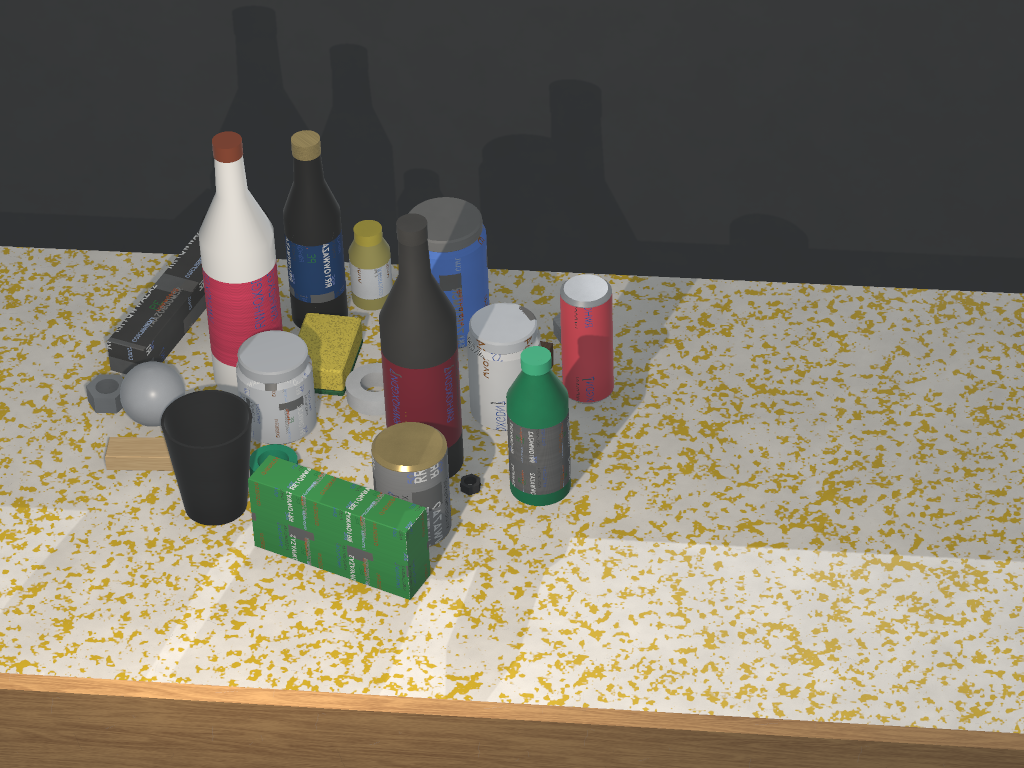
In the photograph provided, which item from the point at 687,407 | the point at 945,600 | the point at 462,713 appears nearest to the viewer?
the point at 462,713

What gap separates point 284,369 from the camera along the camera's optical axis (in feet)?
12.038

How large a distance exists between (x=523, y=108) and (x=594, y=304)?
543 millimetres

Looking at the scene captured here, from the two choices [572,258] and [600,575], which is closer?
[600,575]

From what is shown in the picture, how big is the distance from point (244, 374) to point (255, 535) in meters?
0.181

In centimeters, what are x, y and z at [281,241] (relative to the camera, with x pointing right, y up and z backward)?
(-27.3, 16.9, -432.8)

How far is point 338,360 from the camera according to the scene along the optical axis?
377.7 cm

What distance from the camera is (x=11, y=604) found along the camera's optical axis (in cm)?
355.7

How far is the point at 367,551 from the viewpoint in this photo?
3.530 metres

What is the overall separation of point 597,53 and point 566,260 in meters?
0.299

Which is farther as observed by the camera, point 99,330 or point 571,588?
point 99,330

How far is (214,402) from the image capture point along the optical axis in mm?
3627

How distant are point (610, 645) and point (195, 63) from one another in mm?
1032

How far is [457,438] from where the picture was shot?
12.014 ft

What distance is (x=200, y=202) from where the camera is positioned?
4.305m

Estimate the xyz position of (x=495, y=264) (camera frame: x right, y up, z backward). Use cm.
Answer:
(-1.9, 14.1, -431.3)

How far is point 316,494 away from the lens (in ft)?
11.589
